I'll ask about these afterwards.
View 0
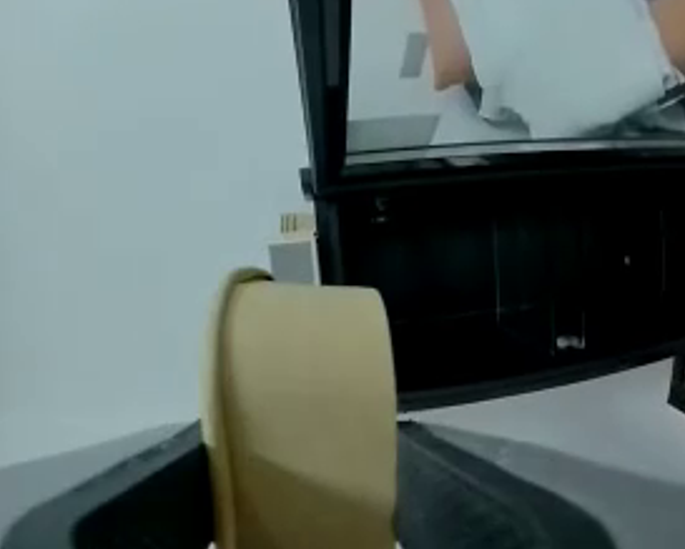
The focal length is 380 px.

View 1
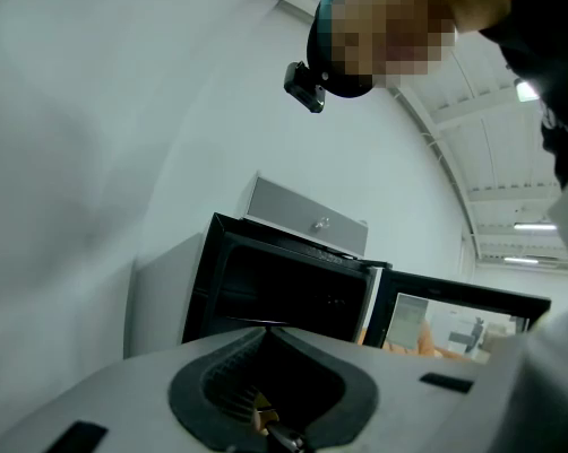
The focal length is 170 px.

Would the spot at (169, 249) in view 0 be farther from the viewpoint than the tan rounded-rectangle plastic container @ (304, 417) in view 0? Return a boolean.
True
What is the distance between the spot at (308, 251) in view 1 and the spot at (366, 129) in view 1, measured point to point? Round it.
distance from the spot at (308, 251) in view 1 to the spot at (366, 129) in view 1 is roughly 40 inches
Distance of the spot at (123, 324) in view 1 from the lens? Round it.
Measured from the camera, the spot at (123, 324) in view 1 is 12 inches away.
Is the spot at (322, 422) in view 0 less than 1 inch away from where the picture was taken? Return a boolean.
False
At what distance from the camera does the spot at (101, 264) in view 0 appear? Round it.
The distance from the camera to the spot at (101, 264) in view 0 is 33 inches.
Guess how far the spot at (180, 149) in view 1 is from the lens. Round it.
The camera sees the spot at (180, 149) in view 1 at a depth of 18 inches.
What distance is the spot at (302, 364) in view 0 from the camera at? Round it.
In camera coordinates, the spot at (302, 364) in view 0 has a depth of 4 inches.
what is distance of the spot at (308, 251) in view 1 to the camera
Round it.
The depth of the spot at (308, 251) in view 1 is 12 inches.
